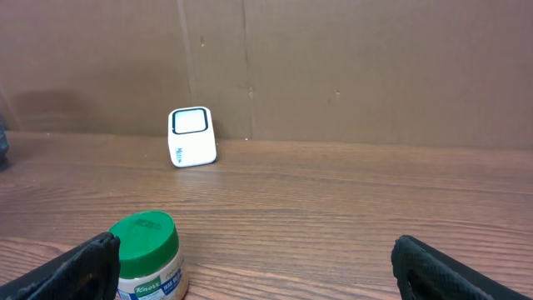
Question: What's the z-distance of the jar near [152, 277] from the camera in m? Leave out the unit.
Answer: 0.241

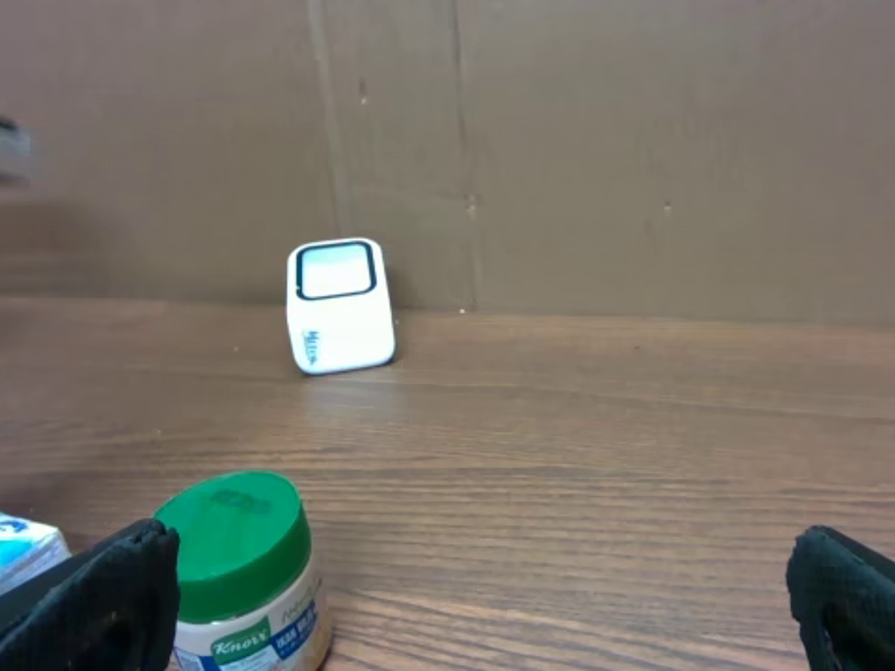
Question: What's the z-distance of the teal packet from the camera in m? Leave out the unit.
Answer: 0.323

